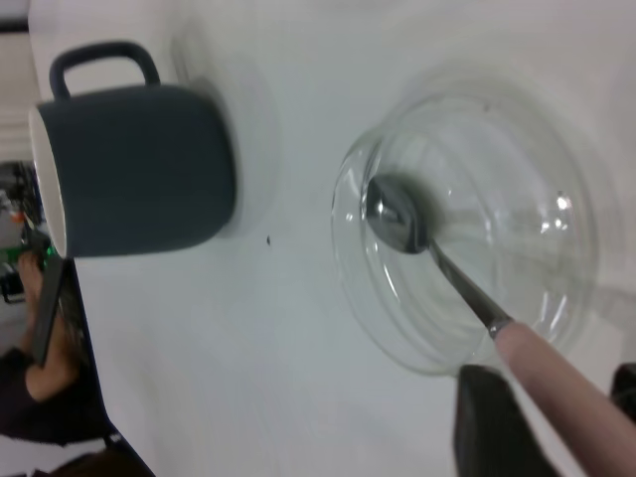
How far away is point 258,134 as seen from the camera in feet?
0.937

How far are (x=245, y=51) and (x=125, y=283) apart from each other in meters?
0.382

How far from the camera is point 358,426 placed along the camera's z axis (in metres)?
0.261

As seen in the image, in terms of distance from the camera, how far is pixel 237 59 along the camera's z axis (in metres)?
0.289

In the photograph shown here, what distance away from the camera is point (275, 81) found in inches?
10.31

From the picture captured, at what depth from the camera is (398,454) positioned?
23.8 cm

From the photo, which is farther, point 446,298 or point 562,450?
point 446,298

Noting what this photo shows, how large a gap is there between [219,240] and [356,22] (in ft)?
0.595

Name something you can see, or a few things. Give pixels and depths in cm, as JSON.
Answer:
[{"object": "lid", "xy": [497, 149], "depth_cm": 16.6}]

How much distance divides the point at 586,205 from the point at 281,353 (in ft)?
0.650

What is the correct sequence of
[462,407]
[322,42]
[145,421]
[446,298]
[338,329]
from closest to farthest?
1. [462,407]
2. [446,298]
3. [322,42]
4. [338,329]
5. [145,421]

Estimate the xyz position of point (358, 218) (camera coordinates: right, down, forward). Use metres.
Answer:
(0.017, -0.010, 0.228)

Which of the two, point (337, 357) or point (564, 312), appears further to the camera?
point (337, 357)

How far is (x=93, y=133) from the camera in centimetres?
27.9

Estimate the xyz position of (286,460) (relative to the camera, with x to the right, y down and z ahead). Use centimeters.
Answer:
(-1.4, 12.0, 33.7)

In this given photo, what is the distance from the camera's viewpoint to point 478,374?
0.118 m

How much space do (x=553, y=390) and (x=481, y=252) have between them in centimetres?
7.1

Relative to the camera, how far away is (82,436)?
5.849 feet
